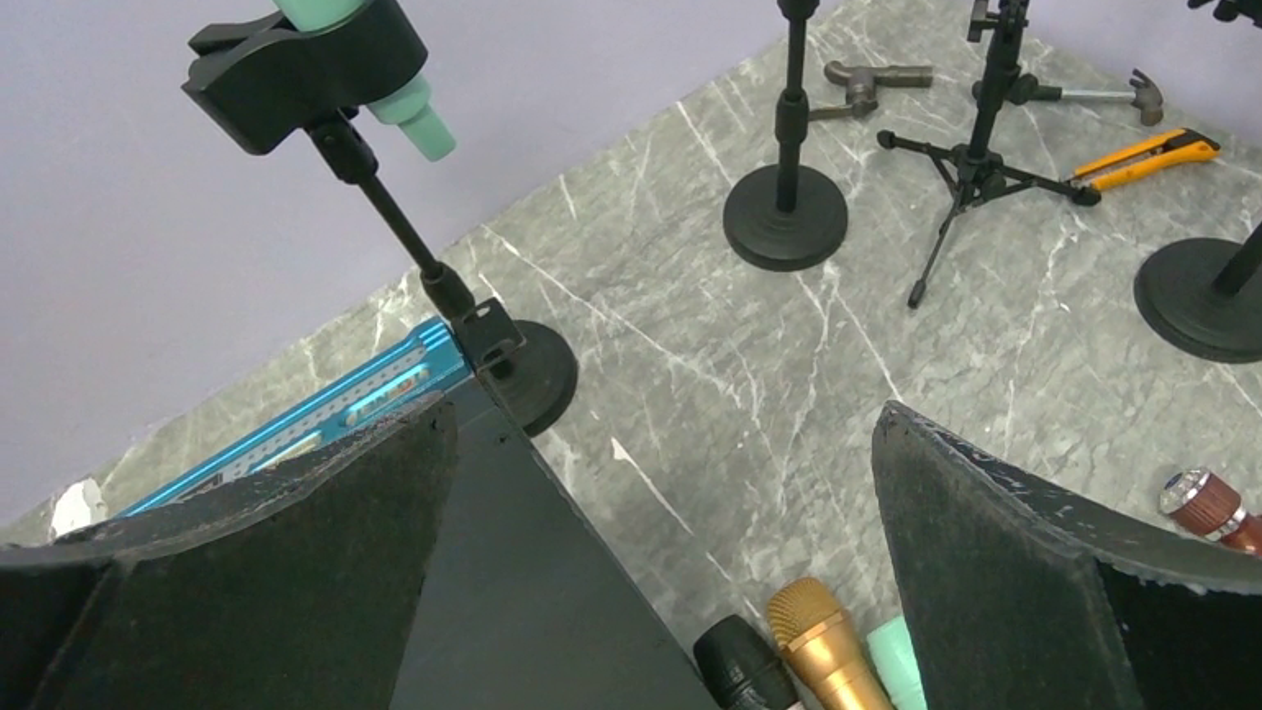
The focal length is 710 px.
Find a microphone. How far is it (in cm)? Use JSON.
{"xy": [808, 617], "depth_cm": 41.4}
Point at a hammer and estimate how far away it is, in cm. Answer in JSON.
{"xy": [861, 77], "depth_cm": 70.1}
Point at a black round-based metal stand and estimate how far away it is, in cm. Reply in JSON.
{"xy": [1233, 330], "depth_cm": 51.2}
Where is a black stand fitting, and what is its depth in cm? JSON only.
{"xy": [282, 81], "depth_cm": 31.5}
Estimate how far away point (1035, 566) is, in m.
0.080
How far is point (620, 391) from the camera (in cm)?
56.5
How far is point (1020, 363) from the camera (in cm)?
53.4
